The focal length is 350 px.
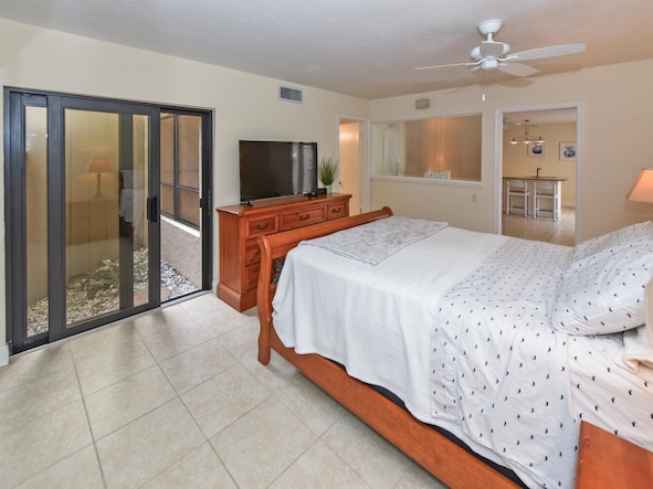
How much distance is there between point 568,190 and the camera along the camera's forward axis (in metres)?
9.76

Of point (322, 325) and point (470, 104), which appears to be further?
point (470, 104)

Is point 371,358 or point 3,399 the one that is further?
point 3,399

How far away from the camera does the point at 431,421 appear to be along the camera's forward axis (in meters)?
1.52

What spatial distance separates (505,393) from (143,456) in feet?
5.78

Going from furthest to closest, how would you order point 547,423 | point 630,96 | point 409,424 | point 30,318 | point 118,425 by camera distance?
1. point 630,96
2. point 30,318
3. point 118,425
4. point 409,424
5. point 547,423

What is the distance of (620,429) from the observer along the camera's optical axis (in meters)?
1.10

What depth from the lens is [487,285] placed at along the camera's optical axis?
5.91ft

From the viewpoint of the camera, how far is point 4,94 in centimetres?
252

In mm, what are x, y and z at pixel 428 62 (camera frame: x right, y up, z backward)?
(1057, 1894, -3596)

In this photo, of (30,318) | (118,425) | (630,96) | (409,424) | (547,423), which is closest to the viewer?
(547,423)

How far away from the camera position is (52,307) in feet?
9.38

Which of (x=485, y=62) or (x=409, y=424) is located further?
(x=485, y=62)

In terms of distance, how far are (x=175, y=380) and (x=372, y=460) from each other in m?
1.44

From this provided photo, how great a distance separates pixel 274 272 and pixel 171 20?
77.9 inches

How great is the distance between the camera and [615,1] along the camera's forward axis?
2.24 meters

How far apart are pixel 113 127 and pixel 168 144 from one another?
137 centimetres

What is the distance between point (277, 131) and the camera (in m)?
4.37

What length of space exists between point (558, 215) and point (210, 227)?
823 centimetres

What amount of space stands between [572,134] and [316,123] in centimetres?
816

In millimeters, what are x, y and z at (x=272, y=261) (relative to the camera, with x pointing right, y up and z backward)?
(-364, -112, -2351)

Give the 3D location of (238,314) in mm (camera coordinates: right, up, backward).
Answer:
(-876, -692, -3469)

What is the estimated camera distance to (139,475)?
168 cm
